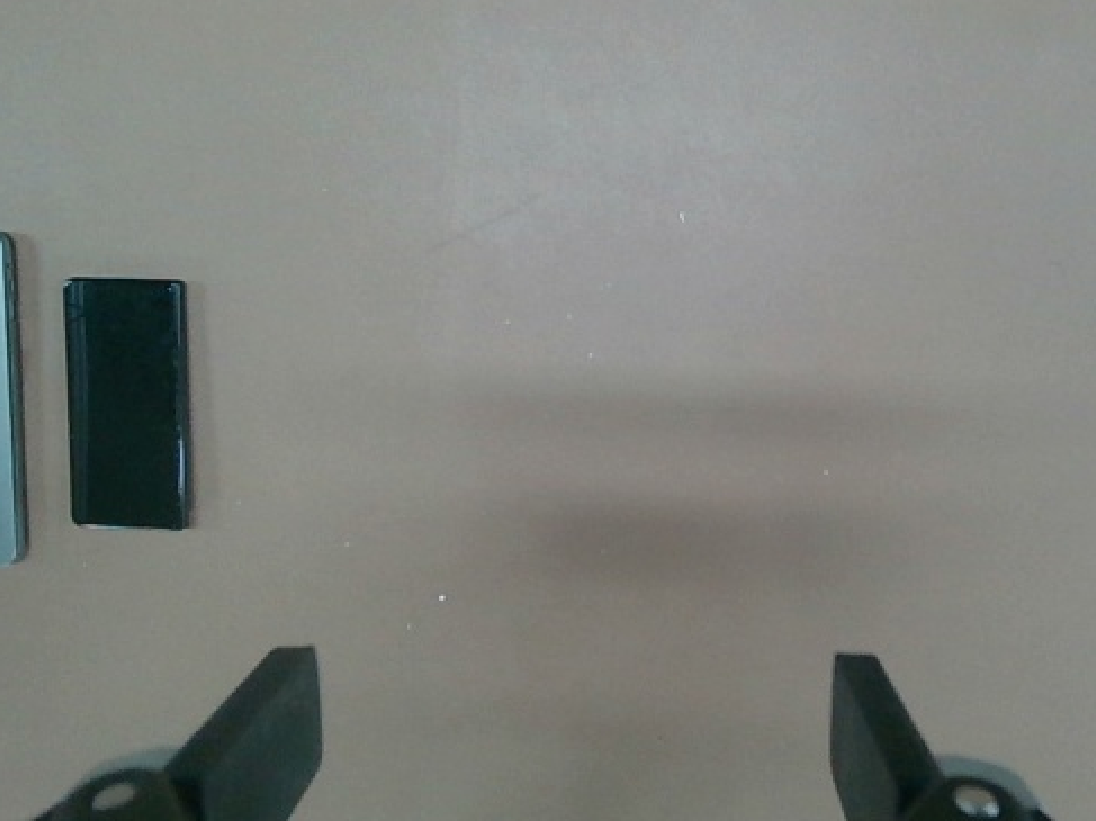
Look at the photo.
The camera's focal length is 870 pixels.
Operator: Set the gripper width for the phone at (129, 430): how wide is it?
Robot: 76 mm.
Operator: What's the camera's distance to the phone at (129, 430)?
Robot: 540 mm.
Operator: how long the phone at (129, 430) in real life
Robot: 156 mm.
